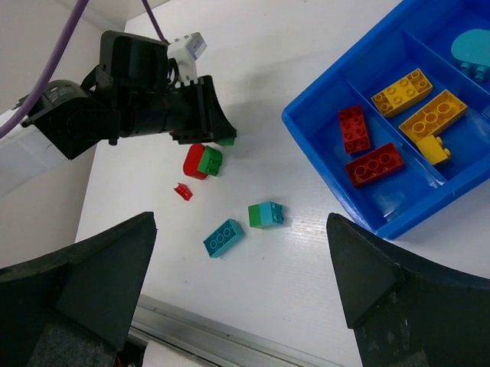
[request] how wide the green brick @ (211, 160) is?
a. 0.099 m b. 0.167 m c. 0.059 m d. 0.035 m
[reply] d.
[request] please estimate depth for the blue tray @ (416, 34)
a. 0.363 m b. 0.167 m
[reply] a.
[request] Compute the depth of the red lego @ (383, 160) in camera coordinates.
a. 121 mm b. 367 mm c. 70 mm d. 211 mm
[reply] b.
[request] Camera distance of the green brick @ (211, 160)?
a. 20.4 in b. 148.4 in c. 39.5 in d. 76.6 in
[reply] a.
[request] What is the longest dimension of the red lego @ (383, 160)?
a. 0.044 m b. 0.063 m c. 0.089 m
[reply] b.
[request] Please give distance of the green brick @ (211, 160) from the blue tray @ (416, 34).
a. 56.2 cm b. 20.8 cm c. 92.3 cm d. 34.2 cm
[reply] d.
